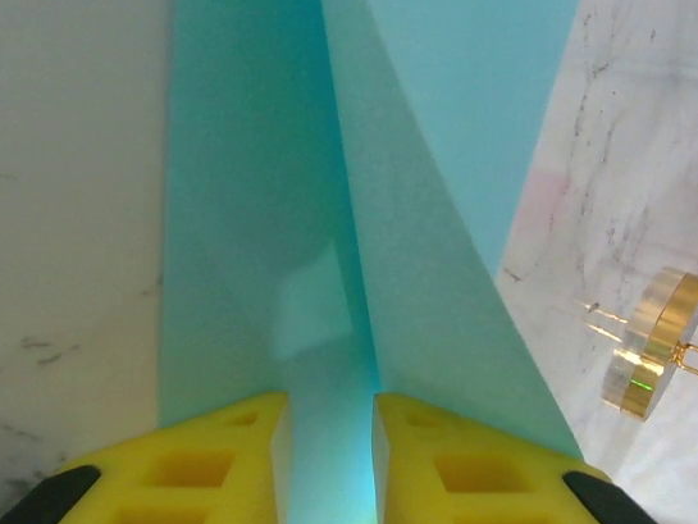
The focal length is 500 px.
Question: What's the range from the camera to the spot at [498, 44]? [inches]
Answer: roughly 4.1 in

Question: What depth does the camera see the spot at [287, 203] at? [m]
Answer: roughly 0.074 m

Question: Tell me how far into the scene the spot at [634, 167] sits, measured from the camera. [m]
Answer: roughly 0.210 m

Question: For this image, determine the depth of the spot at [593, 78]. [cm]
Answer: roughly 14.4 cm

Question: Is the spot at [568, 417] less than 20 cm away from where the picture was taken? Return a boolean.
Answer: false

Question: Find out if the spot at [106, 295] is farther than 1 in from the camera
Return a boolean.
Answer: true

